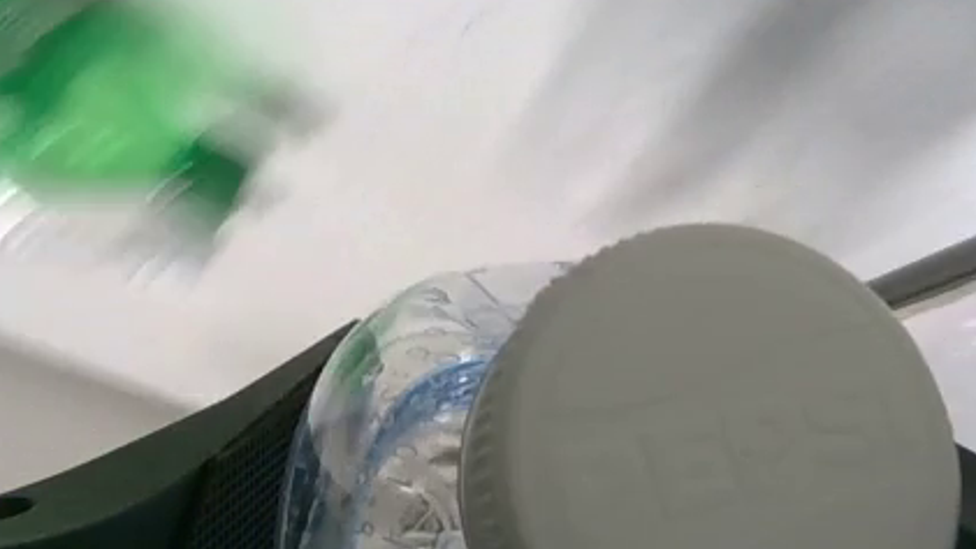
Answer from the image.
Sideways distance, fingertips to the green bottle @ (x=19, y=72) in centimetres? Return JSON. Positive means right.
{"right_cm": -16.6}
would 30cm of forward travel leave the gripper short of the green bottle @ (x=19, y=72)
Return JSON.
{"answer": false}
